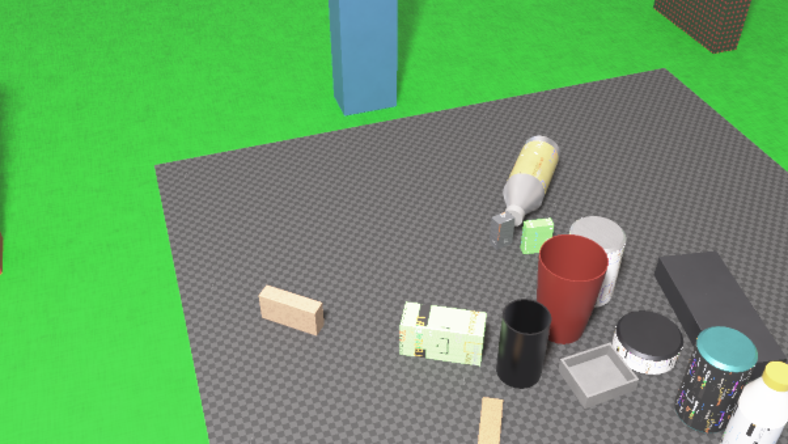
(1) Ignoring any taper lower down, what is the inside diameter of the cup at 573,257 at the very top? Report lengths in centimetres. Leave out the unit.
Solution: 8.3
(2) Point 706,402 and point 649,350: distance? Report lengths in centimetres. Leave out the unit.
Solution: 10.5
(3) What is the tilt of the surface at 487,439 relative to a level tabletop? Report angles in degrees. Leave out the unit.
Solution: 0
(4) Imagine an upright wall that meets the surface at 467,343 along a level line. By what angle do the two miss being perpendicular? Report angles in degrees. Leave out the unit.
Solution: 90
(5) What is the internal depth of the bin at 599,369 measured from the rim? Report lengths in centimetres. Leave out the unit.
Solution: 1.9
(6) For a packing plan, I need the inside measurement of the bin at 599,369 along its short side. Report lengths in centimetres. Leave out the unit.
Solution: 5.8
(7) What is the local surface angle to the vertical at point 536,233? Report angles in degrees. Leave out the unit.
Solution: 1
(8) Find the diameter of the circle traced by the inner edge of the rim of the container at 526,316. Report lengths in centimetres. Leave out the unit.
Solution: 5.4
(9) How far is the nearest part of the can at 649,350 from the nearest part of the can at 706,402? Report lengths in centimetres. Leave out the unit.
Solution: 3.2
